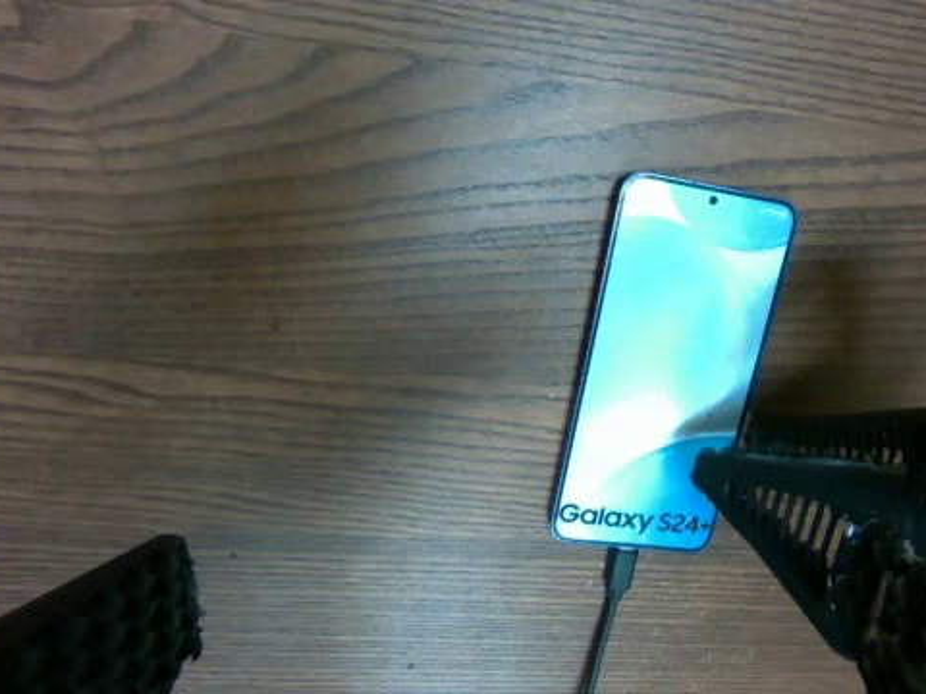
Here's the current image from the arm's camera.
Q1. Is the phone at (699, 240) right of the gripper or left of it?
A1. right

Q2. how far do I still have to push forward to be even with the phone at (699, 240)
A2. 171 millimetres

